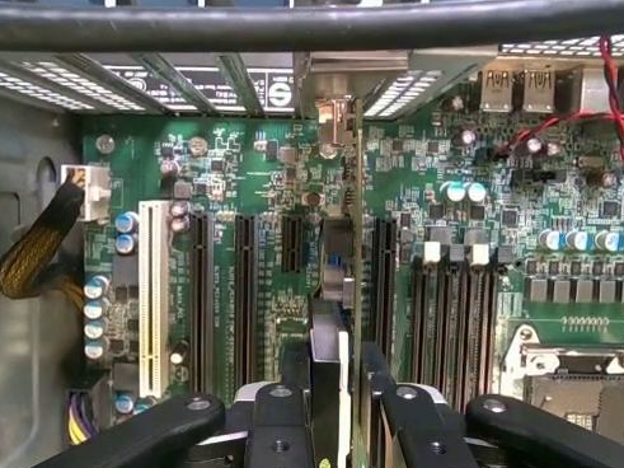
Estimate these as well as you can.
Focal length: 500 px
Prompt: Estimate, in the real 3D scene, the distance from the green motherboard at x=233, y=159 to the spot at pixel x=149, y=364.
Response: 9.7 centimeters

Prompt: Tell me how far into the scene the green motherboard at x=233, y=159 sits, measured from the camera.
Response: 22.3 centimeters

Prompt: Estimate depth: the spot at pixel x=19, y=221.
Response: 18.6 centimeters

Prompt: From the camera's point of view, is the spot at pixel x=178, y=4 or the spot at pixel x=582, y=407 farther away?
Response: the spot at pixel x=582, y=407

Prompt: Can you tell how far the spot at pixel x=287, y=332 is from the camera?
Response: 23.0 centimeters

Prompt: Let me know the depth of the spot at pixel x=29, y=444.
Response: 19.7 centimeters

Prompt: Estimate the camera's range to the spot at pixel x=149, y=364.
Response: 21.7 centimeters

